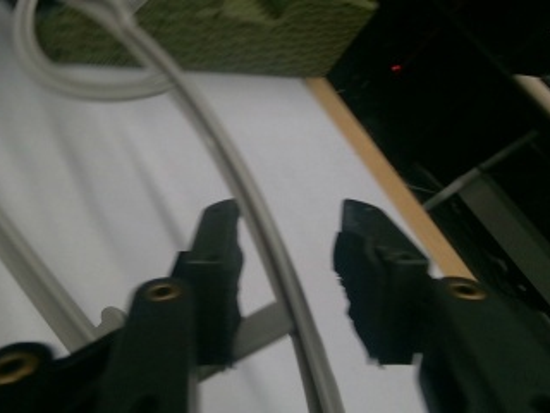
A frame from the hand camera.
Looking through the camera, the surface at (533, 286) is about 152.0 cm away.
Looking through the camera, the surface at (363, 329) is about 8.5 cm away.
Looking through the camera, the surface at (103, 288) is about 22.6 cm away.
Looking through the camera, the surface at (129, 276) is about 23.9 cm away.
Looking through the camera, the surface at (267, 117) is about 42.7 cm away.
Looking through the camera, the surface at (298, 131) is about 44.5 cm away.
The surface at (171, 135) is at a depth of 33.0 cm.
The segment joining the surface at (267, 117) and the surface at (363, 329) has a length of 36.6 cm.
